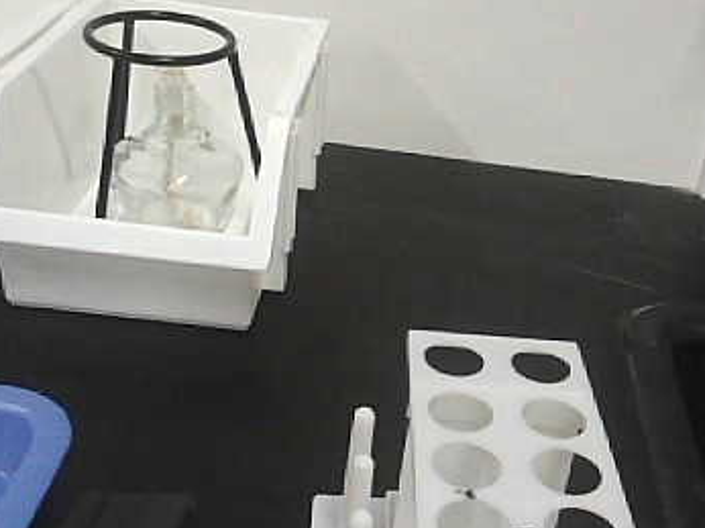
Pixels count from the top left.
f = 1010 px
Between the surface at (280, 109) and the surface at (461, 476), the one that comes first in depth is the surface at (461, 476).
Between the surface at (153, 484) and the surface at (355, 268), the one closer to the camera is the surface at (153, 484).
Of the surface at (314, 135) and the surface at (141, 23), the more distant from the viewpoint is the surface at (314, 135).
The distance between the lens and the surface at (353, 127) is 30.6 inches.
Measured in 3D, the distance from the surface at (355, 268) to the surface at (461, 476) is 12.0 inches.
